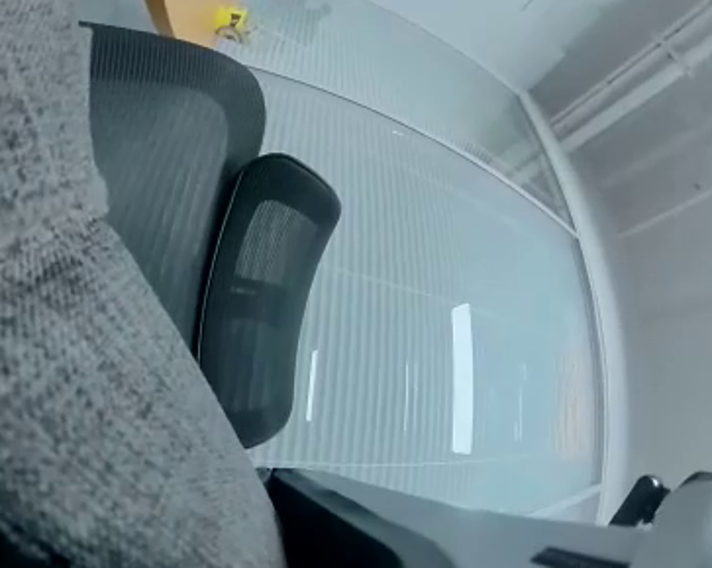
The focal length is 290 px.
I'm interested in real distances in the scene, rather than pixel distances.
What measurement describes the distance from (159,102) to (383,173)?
1.992 ft

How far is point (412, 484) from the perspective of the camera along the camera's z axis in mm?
540

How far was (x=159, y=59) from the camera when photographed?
0.656ft

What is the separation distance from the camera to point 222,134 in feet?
0.882

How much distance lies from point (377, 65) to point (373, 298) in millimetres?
873

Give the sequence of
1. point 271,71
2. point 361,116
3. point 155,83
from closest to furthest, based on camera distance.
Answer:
point 155,83
point 271,71
point 361,116

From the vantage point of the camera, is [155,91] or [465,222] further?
[465,222]

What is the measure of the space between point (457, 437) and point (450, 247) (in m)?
0.465

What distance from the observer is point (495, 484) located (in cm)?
66.2

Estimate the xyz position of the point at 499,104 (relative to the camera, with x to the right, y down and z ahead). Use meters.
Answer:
(0.775, -0.920, 1.454)

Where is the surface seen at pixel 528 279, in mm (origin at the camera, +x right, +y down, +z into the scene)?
(575, -25, 982)

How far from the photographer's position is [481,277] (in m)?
0.837

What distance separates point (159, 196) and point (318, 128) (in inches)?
22.36

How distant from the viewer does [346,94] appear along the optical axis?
80.1 centimetres

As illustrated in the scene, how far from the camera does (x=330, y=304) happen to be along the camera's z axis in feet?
1.848

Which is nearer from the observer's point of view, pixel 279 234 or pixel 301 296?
pixel 279 234

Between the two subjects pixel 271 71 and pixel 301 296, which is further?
pixel 271 71

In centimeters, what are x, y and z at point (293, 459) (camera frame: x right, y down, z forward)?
(-9.2, 29.3, 43.4)

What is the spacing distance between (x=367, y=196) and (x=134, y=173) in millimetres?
550

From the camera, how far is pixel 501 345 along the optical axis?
80.2 cm

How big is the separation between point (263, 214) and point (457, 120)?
1076 millimetres

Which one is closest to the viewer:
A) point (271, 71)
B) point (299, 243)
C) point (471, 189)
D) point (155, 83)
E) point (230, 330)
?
point (155, 83)

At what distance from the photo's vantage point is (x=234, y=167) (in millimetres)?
285
